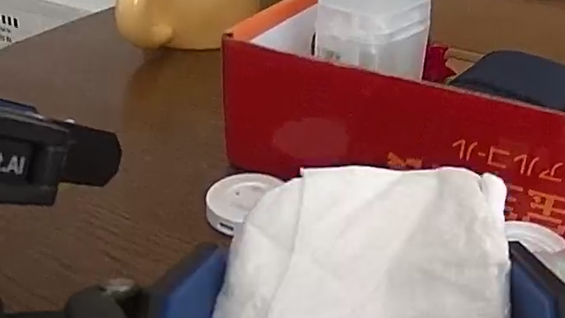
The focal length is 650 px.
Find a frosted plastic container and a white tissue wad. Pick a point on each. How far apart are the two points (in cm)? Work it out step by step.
Frosted plastic container: at (376, 27), depth ~ 31.6 cm
White tissue wad: at (361, 309), depth ~ 11.7 cm
Gap across the image ~ 7.6 cm
Depth gap = 31.6 - 11.7 = 19.9 cm
Total distance = sqrt(gap across the image**2 + depth gap**2) = sqrt(7.6**2 + 19.9**2) = 21.3 cm
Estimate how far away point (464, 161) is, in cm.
27.5
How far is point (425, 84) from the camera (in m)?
0.267
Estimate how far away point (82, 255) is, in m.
0.254
